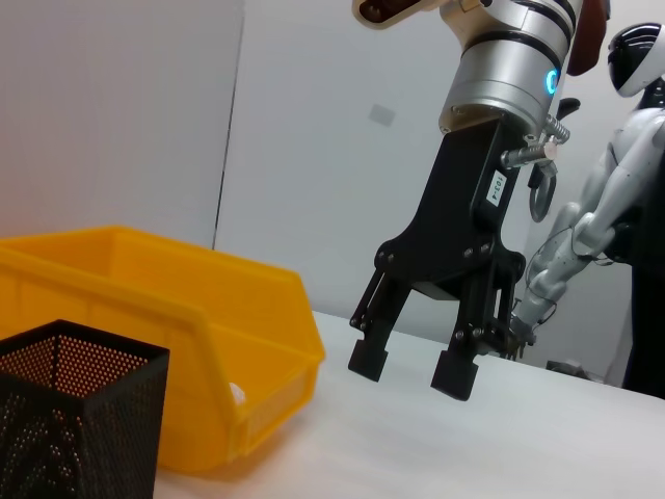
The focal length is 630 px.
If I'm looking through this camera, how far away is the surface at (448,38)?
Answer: 75.0 cm.
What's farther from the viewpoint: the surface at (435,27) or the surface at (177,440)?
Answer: The surface at (435,27).
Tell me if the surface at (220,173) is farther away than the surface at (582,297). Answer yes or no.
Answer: No.
